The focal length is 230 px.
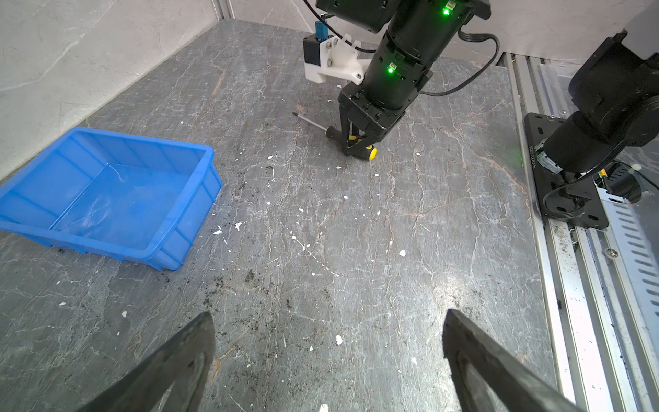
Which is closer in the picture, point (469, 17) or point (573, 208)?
point (469, 17)

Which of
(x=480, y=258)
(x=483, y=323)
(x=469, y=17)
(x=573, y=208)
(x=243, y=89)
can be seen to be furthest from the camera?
(x=243, y=89)

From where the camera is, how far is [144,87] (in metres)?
0.478

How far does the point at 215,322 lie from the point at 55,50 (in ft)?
1.686

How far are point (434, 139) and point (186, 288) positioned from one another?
0.399 m

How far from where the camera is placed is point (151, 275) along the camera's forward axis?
0.263 meters

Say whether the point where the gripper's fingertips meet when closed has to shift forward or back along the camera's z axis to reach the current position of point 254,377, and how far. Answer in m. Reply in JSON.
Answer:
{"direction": "forward", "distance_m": 0.117}

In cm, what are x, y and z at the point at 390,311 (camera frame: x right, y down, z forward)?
(6.4, 11.0, 24.1)

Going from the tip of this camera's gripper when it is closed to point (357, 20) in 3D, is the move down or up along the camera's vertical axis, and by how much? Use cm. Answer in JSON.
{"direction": "up", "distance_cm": 19.5}

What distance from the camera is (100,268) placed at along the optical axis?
0.876ft

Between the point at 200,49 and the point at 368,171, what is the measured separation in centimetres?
52.4

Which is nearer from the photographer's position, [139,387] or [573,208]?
[139,387]

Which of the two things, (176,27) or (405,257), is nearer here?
(405,257)

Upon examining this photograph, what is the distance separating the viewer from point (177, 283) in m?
0.257

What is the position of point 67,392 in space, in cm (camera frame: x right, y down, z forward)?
(-23.4, 16.3, 20.6)

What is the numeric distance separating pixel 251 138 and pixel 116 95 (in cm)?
32.4

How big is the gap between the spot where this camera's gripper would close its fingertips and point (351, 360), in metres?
0.156

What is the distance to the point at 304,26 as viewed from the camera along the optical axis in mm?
618

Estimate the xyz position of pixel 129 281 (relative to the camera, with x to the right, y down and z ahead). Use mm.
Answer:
(-225, 87, 259)

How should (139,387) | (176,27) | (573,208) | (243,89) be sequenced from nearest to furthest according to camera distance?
(139,387) → (573,208) → (243,89) → (176,27)

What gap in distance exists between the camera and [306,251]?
0.907 feet

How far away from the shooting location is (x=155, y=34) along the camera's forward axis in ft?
1.731

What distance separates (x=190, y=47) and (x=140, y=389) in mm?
705

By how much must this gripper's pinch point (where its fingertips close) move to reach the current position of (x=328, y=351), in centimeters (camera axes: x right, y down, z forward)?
(0.1, 8.6, 12.8)

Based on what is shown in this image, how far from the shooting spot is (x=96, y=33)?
431 mm

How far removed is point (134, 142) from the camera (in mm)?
304

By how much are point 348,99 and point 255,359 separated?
10.74 inches
